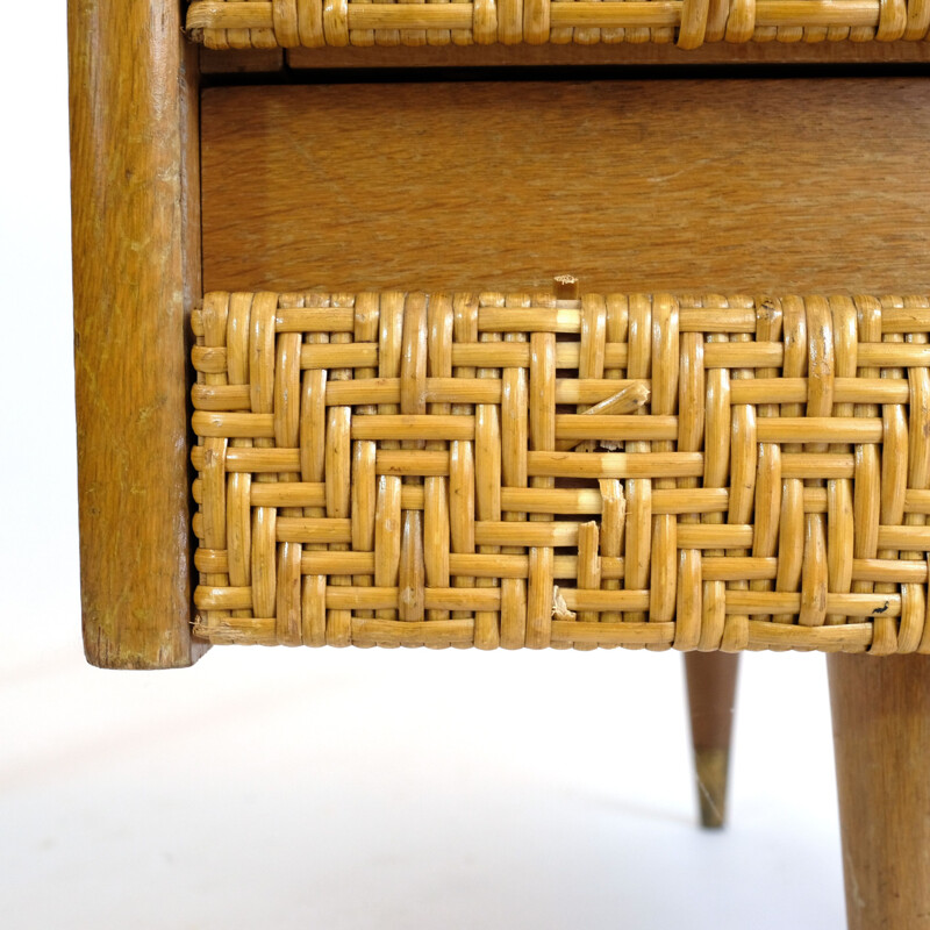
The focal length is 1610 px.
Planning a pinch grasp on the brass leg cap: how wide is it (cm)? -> Around 1.4 centimetres
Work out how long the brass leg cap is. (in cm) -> Around 4.1 centimetres
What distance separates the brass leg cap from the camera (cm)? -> Around 82.9 centimetres
